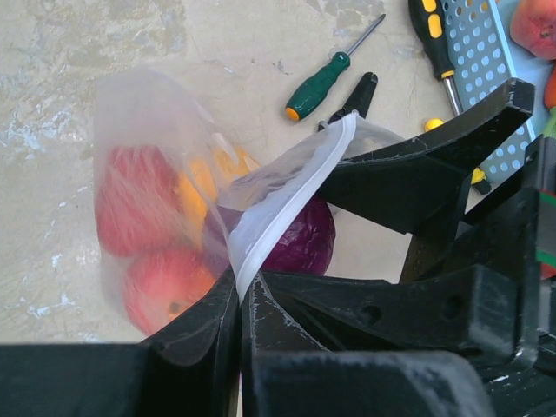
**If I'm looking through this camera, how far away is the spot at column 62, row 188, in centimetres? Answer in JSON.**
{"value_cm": 34.1}

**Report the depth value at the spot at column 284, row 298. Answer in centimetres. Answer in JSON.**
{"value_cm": 14.5}

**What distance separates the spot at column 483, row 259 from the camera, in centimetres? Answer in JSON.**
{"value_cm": 13.3}

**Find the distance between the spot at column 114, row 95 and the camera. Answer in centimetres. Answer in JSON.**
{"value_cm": 35.4}

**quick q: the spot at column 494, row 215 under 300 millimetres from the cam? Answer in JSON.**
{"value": true}

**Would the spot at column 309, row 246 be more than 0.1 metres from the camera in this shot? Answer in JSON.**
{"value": true}

